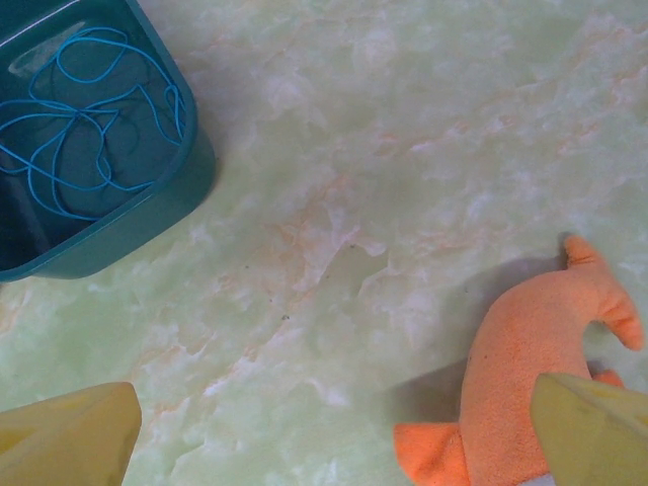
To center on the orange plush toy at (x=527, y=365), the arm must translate right.
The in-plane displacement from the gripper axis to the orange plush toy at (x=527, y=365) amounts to 89 mm right and 53 mm down.
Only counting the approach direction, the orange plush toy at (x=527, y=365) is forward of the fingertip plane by 69 mm.
